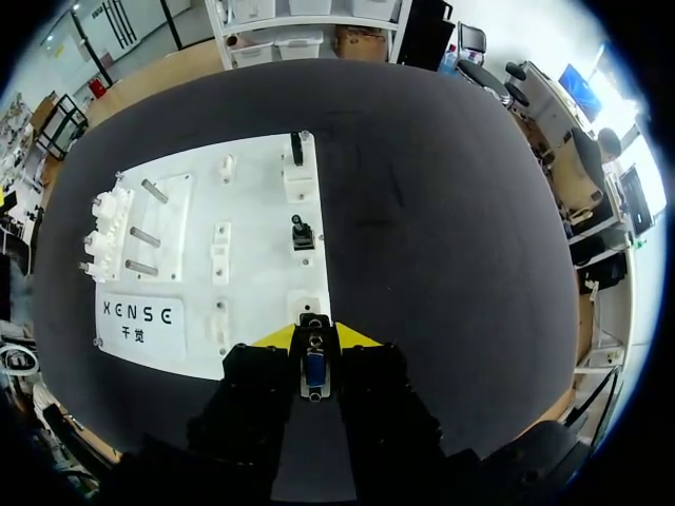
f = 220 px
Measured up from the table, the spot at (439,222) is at 0 mm.
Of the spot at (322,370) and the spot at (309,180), the spot at (309,180) is lower.
